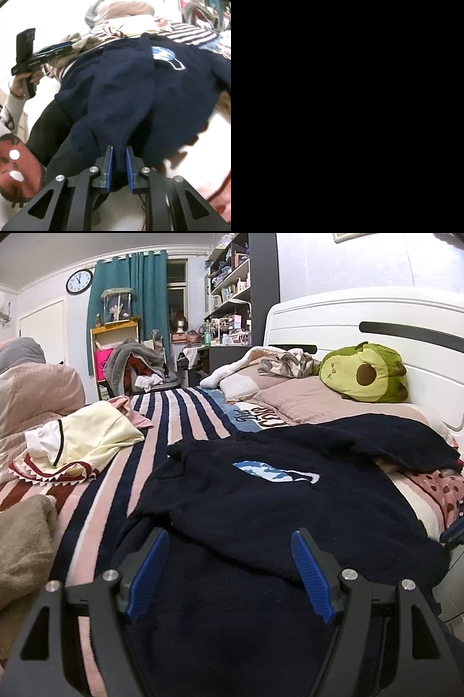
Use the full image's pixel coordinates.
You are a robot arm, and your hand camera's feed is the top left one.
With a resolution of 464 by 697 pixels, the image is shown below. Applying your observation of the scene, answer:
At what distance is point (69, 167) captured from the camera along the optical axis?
0.164 m

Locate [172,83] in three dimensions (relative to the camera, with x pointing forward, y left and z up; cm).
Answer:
(18.2, -10.7, 6.2)

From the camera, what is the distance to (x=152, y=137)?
144mm

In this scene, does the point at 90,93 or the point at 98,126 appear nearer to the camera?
the point at 98,126

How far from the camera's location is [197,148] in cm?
12.1

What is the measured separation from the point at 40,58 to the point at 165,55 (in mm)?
326

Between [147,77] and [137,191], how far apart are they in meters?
0.204

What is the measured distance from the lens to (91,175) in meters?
0.067

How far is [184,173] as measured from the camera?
0.113 metres

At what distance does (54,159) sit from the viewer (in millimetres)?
183

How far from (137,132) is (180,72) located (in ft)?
0.625

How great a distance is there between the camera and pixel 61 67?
16.91 inches

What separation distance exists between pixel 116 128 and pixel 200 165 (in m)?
0.137

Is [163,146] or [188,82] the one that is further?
[188,82]

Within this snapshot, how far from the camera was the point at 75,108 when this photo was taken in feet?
0.816

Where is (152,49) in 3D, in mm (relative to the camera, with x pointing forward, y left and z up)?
(298, -119, 221)

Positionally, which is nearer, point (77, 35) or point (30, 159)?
point (30, 159)
